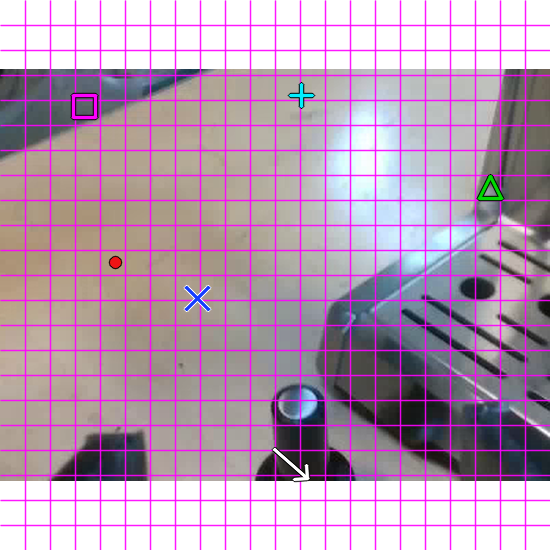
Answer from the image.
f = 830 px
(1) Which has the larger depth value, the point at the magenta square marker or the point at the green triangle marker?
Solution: The point at the magenta square marker.
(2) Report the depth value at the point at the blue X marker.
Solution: 53 cm.
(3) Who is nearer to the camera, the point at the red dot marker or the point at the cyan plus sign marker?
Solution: The point at the red dot marker.
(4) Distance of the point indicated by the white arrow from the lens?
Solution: 39 cm.
